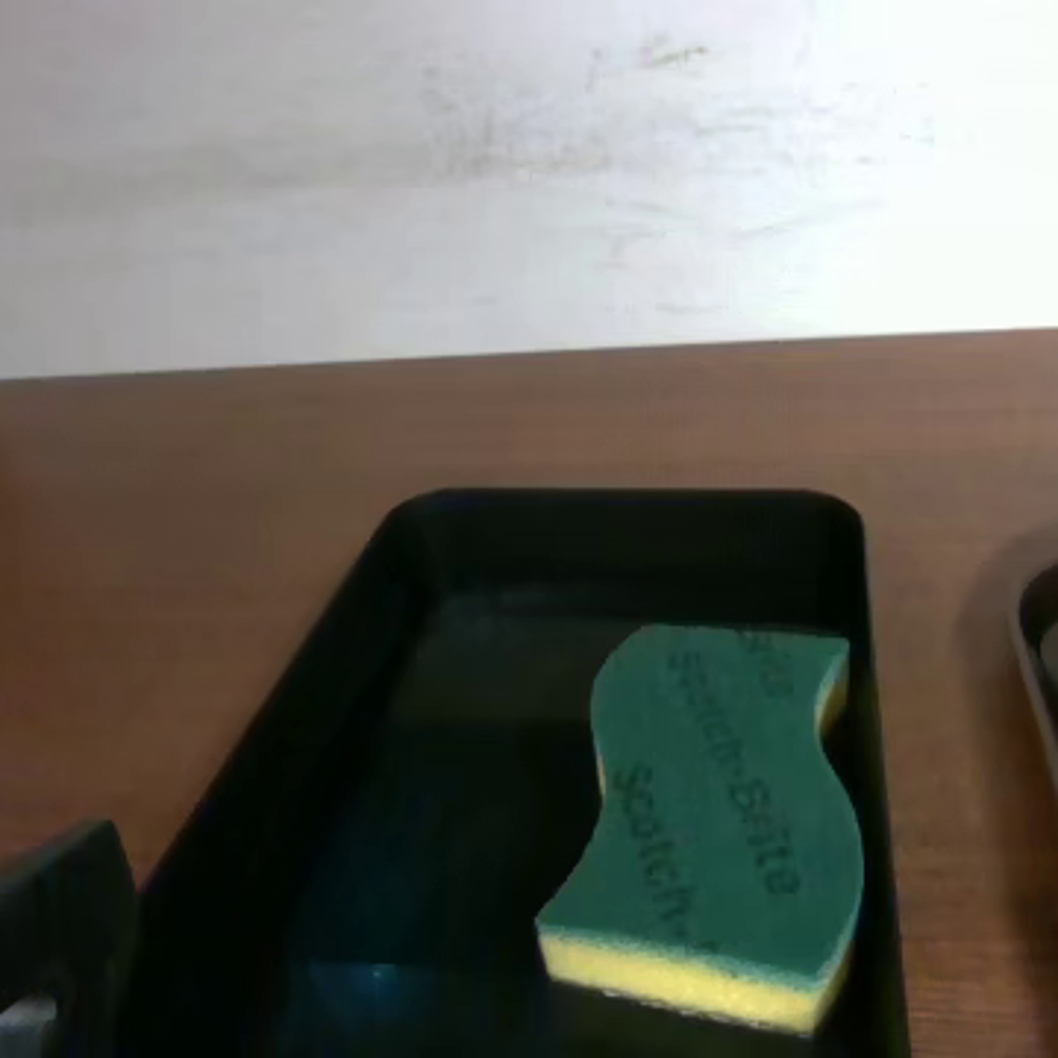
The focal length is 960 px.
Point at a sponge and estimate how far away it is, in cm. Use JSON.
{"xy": [700, 915], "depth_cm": 22.2}
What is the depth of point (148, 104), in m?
0.582
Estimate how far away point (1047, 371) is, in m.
0.528
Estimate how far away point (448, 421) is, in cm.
55.2
